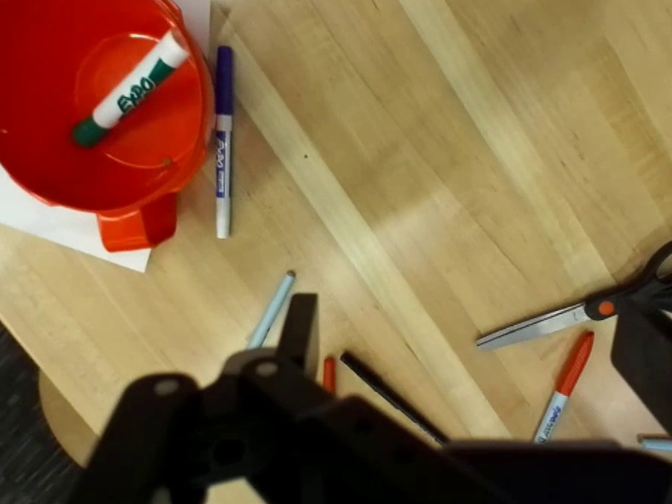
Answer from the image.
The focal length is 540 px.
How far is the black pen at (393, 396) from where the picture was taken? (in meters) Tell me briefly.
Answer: The black pen at (393, 396) is at a depth of 0.434 meters.
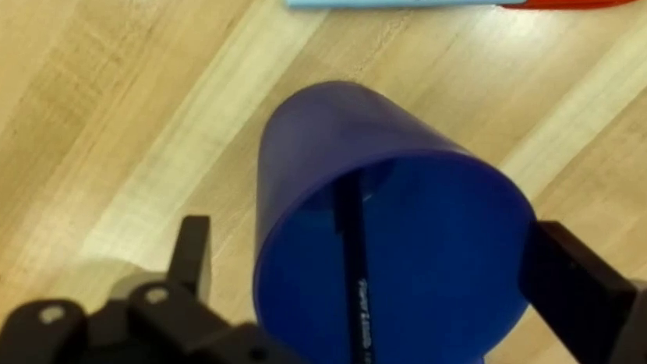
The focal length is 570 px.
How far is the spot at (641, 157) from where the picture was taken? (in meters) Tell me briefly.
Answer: The spot at (641, 157) is at a depth of 0.278 meters.
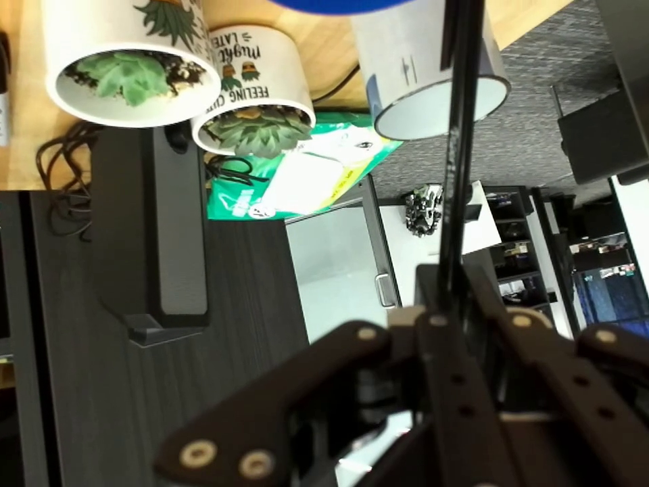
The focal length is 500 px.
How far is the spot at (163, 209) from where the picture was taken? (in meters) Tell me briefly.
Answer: The spot at (163, 209) is at a depth of 0.305 meters.
